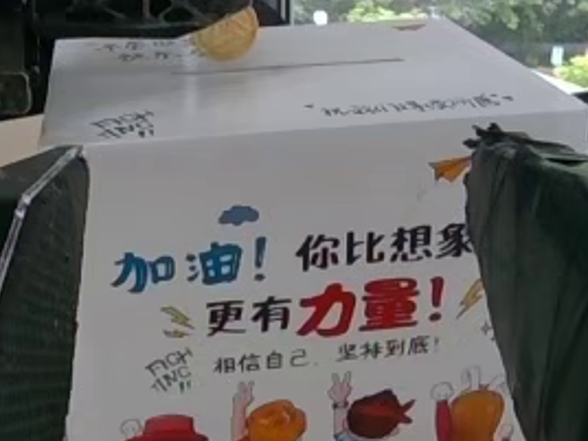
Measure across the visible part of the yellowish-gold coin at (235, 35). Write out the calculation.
True span ≈ 2.3 cm
Edge pixels: (200, 54), (256, 25)
Span in the image = √((256 - 200)² + (54 - 25)²) = 63 px
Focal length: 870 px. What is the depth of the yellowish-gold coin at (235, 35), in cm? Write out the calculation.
Distance = focal length × true span / span in the image = 870 × 2.3 / 63 = 31.8 cm
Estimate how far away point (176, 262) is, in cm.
25.9
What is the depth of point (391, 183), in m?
0.257
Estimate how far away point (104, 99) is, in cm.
28.0
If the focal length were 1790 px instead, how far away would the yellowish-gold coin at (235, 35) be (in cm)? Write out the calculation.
Distance = focal length × true span / span in the image = 1790 × 2.3 / 63 = 65.3 cm
